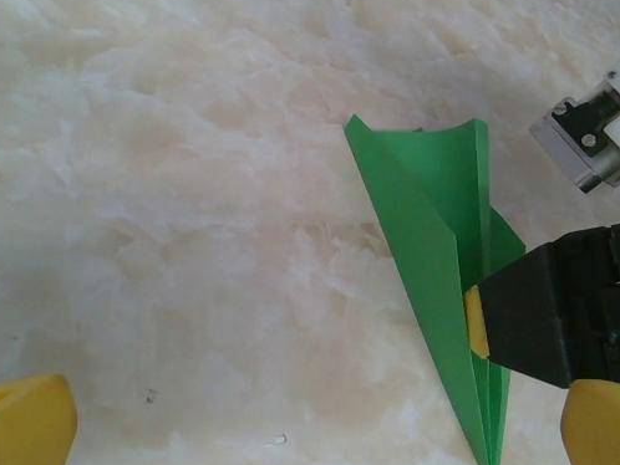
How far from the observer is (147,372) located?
0.19 metres

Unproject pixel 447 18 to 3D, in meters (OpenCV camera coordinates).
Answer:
(0.114, -0.177, 0.398)

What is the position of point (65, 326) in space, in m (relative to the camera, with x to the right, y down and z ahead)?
(-0.093, 0.036, 0.187)

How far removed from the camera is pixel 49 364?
0.590 feet

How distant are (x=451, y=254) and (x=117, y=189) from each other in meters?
0.16

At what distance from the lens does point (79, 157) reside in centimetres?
21.3

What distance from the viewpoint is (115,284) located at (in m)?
0.20

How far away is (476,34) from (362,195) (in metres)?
0.22

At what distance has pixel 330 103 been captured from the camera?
11.73 inches

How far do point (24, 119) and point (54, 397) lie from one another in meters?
0.16

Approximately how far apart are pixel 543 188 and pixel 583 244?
197 mm

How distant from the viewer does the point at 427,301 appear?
0.840 ft

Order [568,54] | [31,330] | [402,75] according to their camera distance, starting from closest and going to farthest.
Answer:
[31,330], [402,75], [568,54]

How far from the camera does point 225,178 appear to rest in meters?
0.24

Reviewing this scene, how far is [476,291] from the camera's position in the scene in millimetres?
229

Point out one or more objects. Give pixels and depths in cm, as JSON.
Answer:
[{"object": "paper plane", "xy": [428, 231], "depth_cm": 25.0}]

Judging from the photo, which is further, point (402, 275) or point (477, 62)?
point (477, 62)

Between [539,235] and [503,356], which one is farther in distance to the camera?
[539,235]
